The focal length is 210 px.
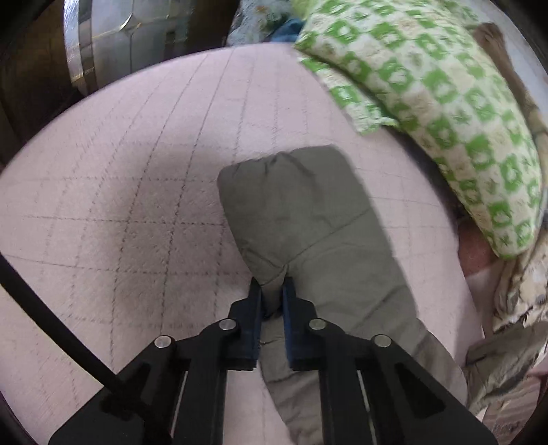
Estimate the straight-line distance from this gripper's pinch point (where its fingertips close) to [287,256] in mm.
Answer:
27

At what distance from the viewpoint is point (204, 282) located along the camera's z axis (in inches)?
5.16

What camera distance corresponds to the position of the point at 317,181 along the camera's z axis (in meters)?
0.180

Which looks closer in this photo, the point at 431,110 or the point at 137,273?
the point at 137,273

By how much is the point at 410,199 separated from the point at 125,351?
0.336 meters

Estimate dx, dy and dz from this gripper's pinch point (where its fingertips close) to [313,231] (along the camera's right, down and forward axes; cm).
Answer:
(3.2, -3.3, 3.3)

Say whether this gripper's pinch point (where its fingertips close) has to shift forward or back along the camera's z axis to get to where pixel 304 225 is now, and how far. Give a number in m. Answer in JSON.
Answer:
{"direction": "forward", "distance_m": 0.031}

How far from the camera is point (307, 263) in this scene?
0.154m

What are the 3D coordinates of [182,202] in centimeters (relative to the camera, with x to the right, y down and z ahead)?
(-6.6, -1.9, 14.2)

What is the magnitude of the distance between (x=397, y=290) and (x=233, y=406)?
178mm

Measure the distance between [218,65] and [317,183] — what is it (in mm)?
208

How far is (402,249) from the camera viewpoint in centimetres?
20.8

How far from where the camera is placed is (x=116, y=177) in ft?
0.420

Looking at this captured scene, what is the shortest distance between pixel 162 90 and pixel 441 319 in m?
0.469

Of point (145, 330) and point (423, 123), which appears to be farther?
point (423, 123)

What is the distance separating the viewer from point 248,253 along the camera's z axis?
0.478ft

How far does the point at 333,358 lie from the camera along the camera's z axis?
5.9cm

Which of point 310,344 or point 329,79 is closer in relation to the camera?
point 310,344

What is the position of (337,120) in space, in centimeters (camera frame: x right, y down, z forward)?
(8.1, -13.6, 23.1)

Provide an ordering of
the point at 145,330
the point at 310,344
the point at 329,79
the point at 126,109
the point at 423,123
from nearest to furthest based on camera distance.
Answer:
the point at 310,344
the point at 145,330
the point at 126,109
the point at 423,123
the point at 329,79

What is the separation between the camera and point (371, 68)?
7.54 inches

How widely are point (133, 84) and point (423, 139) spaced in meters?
0.378

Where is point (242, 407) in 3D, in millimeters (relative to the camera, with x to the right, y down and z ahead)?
(-21, 123, 106)

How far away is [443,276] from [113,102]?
487 millimetres

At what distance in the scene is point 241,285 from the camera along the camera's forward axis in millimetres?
139

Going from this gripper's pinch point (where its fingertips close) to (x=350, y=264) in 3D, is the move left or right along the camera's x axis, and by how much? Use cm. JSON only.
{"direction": "right", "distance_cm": 6.5}

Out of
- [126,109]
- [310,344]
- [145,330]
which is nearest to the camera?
[310,344]
